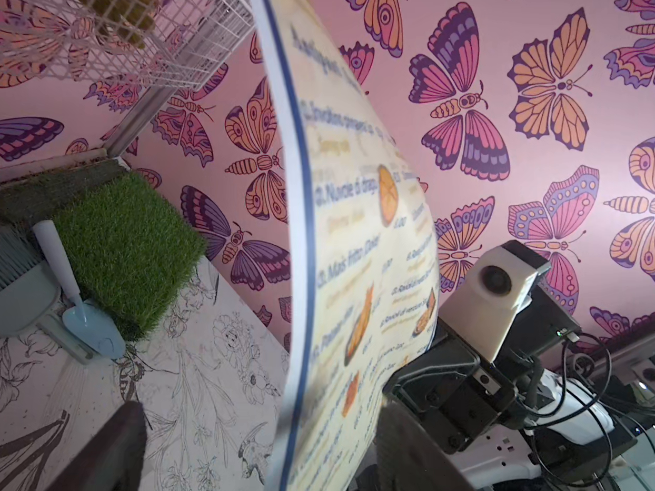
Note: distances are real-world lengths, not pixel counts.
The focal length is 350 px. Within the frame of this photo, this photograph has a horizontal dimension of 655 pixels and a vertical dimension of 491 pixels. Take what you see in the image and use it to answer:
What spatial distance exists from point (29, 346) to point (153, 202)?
0.375 m

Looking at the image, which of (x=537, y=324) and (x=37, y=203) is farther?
(x=37, y=203)

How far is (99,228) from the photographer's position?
1.708ft

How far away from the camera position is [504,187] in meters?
0.784

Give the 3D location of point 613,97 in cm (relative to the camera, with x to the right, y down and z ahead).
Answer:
(50.9, -25.6, 73.5)

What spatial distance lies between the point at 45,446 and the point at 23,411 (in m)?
0.040

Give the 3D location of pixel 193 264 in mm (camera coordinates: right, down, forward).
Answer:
(-269, 36, 674)

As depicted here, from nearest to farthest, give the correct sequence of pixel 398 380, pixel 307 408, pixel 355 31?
1. pixel 307 408
2. pixel 398 380
3. pixel 355 31

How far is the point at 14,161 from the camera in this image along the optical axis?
481 millimetres

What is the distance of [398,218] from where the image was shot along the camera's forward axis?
13.7 centimetres

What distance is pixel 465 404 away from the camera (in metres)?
0.311

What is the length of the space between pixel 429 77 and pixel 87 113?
64.4 cm

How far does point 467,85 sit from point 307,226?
2.472 feet

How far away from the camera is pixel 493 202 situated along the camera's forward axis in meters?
0.795

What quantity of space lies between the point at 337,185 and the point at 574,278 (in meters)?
0.914

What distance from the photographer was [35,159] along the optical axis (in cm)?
52.5

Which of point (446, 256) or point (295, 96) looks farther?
point (446, 256)

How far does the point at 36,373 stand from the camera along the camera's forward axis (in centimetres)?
35.4

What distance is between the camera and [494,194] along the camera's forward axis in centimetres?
78.9

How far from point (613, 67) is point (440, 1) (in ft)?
1.070

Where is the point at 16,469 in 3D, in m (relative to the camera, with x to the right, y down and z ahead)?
(-0.292, 0.198, 0.300)

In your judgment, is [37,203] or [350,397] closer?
[350,397]

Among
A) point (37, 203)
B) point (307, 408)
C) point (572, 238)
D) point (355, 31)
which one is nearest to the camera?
point (307, 408)
